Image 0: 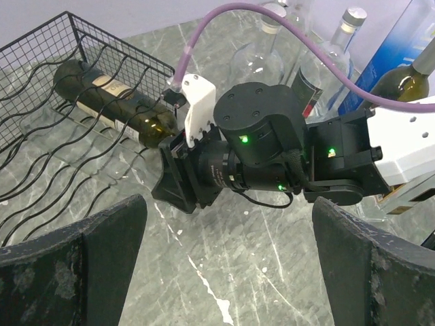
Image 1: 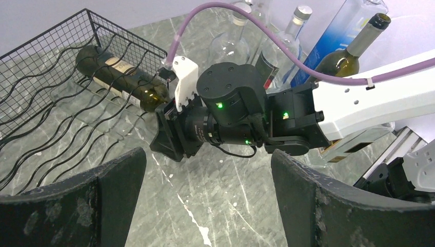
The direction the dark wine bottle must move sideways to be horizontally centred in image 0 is right.
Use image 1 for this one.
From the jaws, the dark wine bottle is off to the left as seen in the photo.
